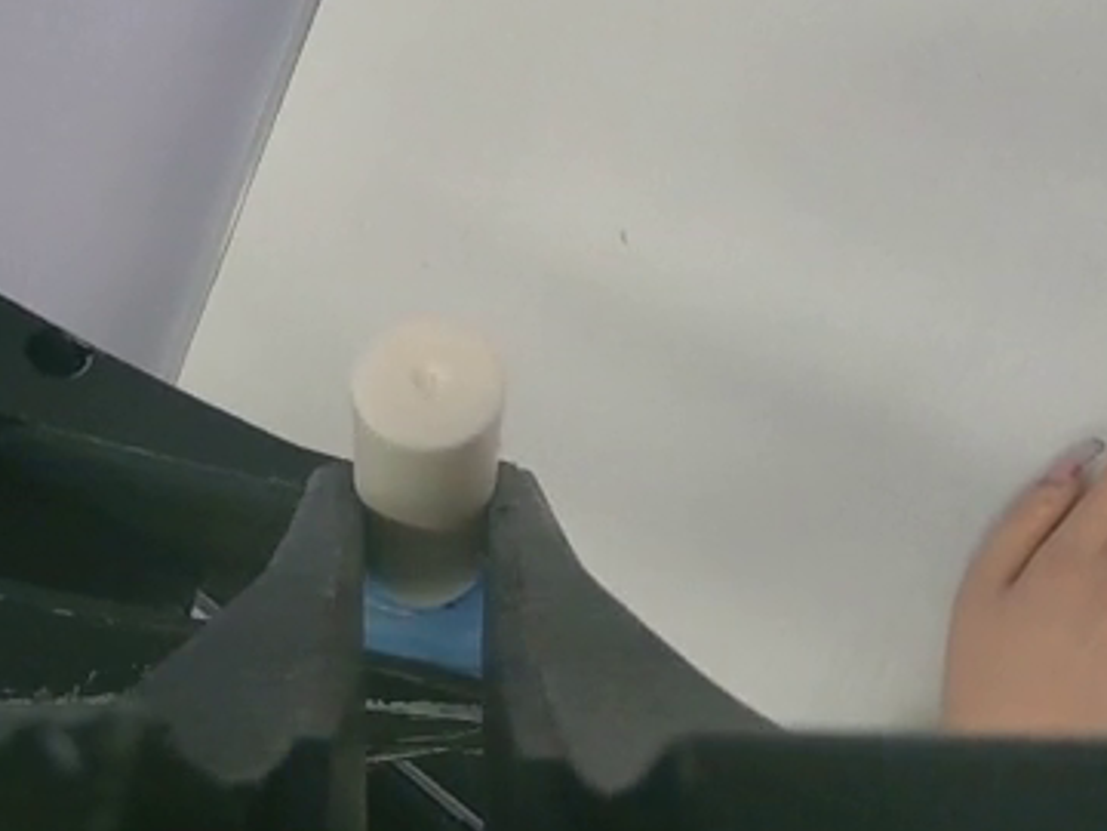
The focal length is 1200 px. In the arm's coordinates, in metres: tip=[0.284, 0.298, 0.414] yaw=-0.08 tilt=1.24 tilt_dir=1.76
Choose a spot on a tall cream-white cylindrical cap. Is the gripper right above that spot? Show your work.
Tall cream-white cylindrical cap: at (428, 389)
Spot straight below the gripper: (1065, 608)
Offset right in the picture ~ 0.021 m (measured parallel to the ground, though from here the point appears left of the landing spot)
Offset up in the picture ~ 0.005 m
Picture right, in the arm's axes = (cos(yaw), sin(yaw)) = (cos(-0.08), sin(-0.08)) = (0.997, -0.080)
Picture up, in the arm's axes = (-sin(yaw), cos(yaw)) = (0.080, 0.997)
Move = offset right * picture right + offset up * picture up = 0.021 * (0.997, -0.080) + 0.005 * (0.080, 0.997) = (0.021, 0.003) m
New position = tip + move = (0.284, 0.298) + (0.021, 0.003) = (0.305, 0.301) m
Distance to move = sqrt(0.021**2 + 0.003**2) = 0.021 m
Lined up (within 0.02 m)? 0.021 >= 0.02, so no
